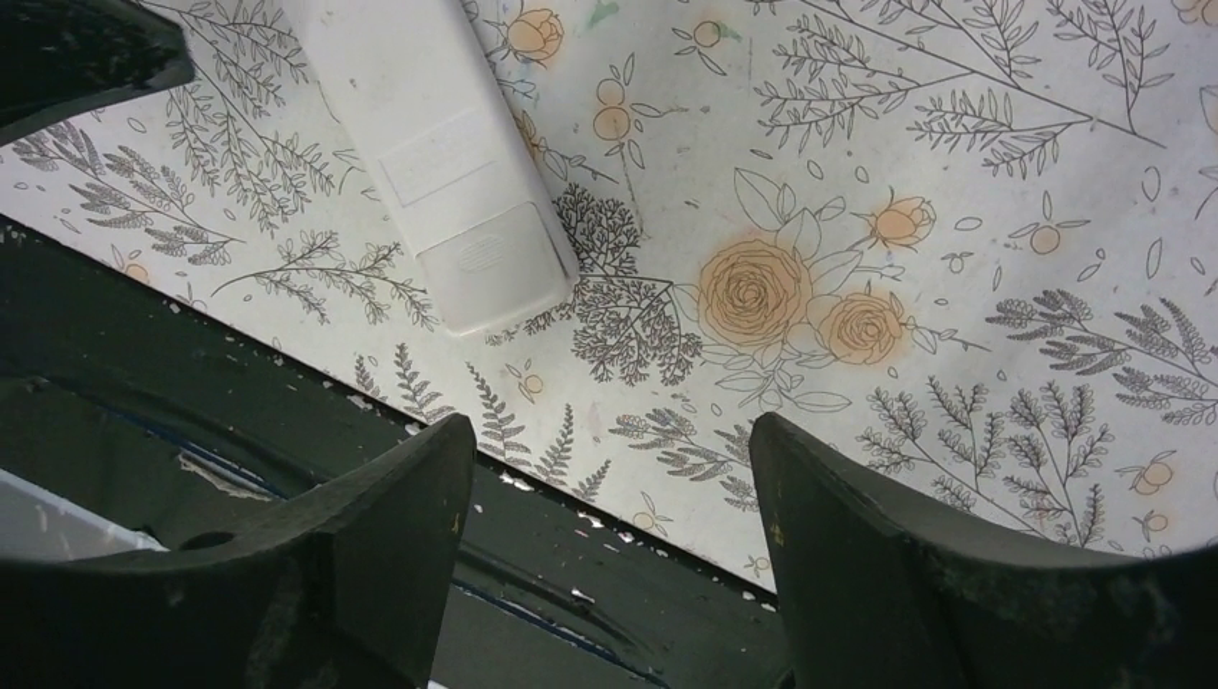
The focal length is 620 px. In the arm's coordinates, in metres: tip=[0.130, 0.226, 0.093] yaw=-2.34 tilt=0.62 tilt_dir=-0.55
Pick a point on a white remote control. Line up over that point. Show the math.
White remote control: at (391, 49)
Going straight down, the gripper lands at: (651, 336)
Offset right in the image ~ -0.083 m
Offset up in the image ~ 0.099 m
Image right, in the arm's axes = (cos(yaw), sin(yaw)) = (cos(-2.34), sin(-2.34)) = (-0.696, -0.718)
Image up, in the arm's axes = (-sin(yaw), cos(yaw)) = (0.718, -0.696)
Move = offset right * image right + offset up * image up = -0.083 * (-0.696, -0.718) + 0.099 * (0.718, -0.696) = (0.129, -0.009) m
Target = tip + move = (0.130, 0.226) + (0.129, -0.009) = (0.259, 0.217) m
Distance to move = sqrt(0.129**2 + (-0.009)**2) = 0.129 m
Lined up before moving (within 0.02 m)? 0.129 >= 0.02, so no
